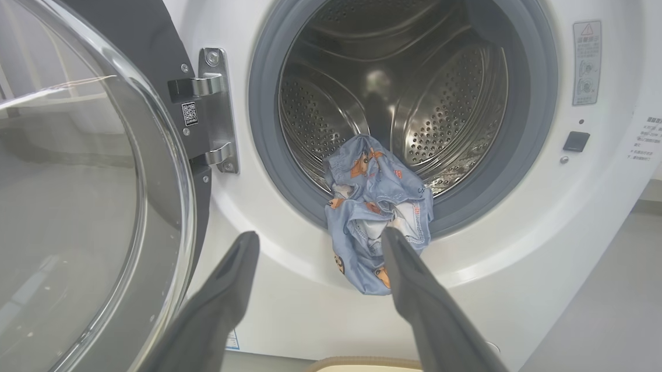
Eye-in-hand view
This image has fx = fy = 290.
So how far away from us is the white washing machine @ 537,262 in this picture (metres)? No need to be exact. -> Around 0.35 metres.
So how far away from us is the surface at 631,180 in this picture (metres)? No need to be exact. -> Around 0.29 metres.
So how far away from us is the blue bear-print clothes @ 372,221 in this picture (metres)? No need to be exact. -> Around 0.35 metres.
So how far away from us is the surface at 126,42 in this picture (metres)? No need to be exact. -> Around 0.21 metres.
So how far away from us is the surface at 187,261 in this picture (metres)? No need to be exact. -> Around 0.21 metres.
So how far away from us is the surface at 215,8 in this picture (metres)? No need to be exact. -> Around 0.30 metres.
